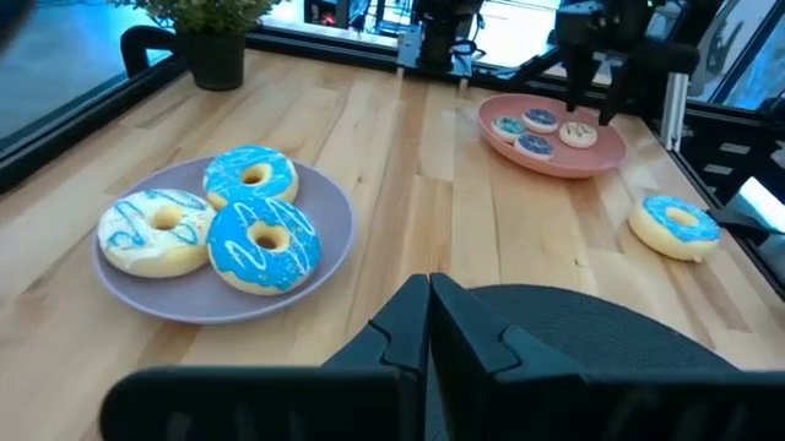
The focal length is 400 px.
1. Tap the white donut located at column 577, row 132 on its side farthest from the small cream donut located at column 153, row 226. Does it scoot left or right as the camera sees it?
left
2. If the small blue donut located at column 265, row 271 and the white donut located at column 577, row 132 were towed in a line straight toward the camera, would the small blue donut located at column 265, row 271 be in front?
yes
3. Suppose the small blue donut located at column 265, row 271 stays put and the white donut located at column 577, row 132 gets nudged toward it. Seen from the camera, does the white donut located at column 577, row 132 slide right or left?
left
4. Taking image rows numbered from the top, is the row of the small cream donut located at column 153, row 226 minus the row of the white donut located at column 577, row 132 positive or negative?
positive
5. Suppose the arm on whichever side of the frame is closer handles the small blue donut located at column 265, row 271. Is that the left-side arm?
yes
